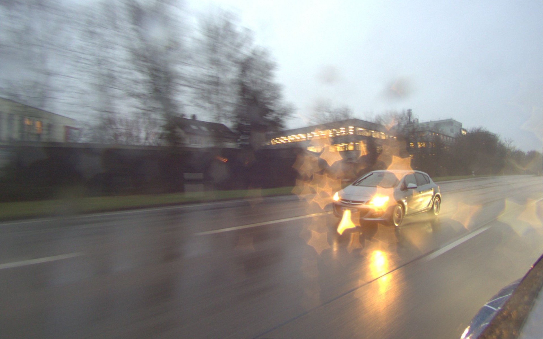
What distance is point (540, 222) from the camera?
7790mm

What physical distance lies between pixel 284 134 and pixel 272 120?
236cm

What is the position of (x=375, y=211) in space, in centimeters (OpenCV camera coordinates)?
(273, 111, 710)

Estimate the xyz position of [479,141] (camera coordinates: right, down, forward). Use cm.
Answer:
(4843, -548, 6426)

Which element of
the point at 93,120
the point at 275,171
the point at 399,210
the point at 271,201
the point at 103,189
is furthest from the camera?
the point at 275,171

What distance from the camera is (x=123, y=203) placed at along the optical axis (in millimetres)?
10732

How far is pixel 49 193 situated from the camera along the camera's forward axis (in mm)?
12183

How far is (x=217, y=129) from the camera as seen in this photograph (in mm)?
20802

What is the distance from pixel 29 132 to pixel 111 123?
13.0ft

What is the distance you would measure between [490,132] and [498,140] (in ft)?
9.64

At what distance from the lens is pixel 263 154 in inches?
831

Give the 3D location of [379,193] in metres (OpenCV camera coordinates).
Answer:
(2.91, 0.69, 7.28)

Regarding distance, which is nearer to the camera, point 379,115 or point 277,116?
point 277,116

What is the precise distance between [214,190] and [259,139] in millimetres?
7463

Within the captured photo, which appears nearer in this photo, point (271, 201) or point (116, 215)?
point (116, 215)

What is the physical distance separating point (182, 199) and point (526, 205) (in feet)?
47.1

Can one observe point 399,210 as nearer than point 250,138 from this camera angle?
Yes

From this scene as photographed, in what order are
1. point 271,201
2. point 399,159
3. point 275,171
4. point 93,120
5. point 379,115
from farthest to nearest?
point 379,115 > point 399,159 > point 275,171 > point 93,120 > point 271,201

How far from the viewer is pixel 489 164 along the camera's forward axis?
69451 millimetres

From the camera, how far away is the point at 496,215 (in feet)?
29.4

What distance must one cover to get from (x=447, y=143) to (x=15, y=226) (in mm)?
60446

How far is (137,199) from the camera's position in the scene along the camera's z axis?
12000 millimetres

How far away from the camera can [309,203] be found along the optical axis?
11463mm
